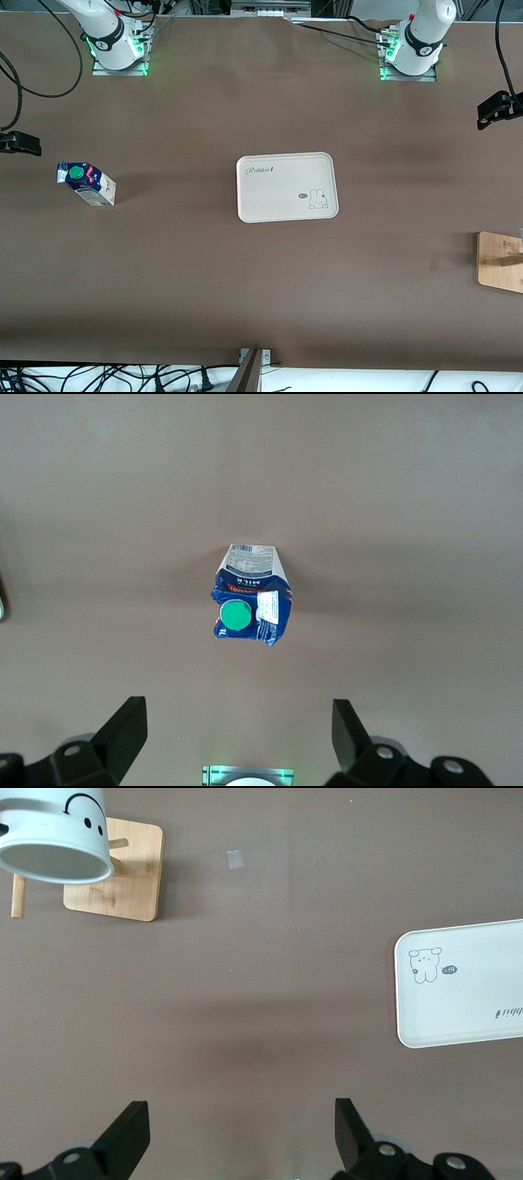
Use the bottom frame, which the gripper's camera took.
Projected onto the approach axis, the distance from the fingertips to the cup at column 53, row 836 comes to 11.4 cm.
Looking through the wrist camera, the vertical separation between the gripper's forward line and the cup at column 53, row 836 is 17.9 cm up.
The off-center distance of the cup at column 53, row 836 from the gripper centerline is 16.6 cm left.
